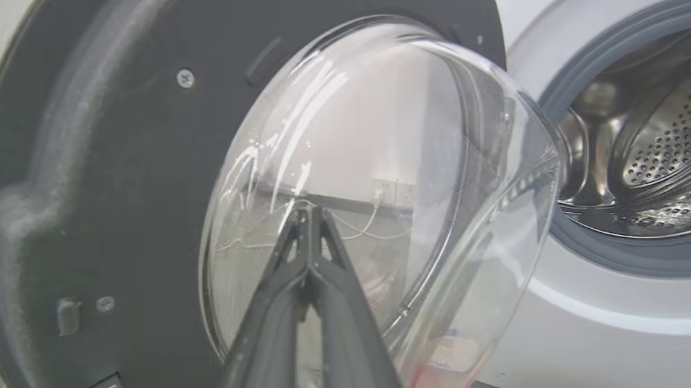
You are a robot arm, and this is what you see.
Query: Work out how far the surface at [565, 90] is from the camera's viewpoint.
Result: 41.6 cm
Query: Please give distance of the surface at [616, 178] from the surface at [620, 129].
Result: 11.0 cm
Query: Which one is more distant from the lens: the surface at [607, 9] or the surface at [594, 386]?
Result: the surface at [594, 386]
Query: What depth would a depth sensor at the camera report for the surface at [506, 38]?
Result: 39.7 cm
